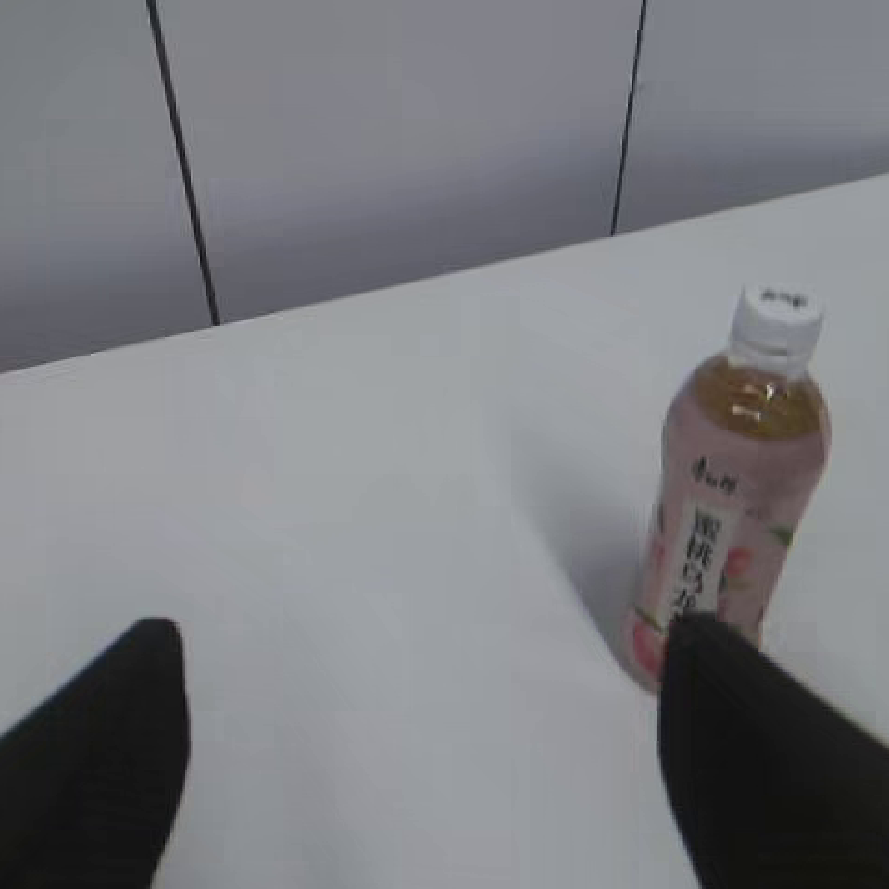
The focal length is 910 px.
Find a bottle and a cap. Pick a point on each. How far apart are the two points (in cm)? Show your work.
Bottle: pixel (745, 439), depth: about 34.7 cm
Cap: pixel (778, 319), depth: about 32.8 cm
Gap across the image: about 4.4 cm
Depth gap = 34.7 - 32.8 = 1.9 cm
Total distance = sqrt(gap across the image^2 + depth gap^2) = sqrt(4.4^2 + 1.9^2) = 4.8 cm
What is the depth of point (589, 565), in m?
0.52
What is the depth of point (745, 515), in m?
0.36
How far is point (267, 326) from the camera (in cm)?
71.1
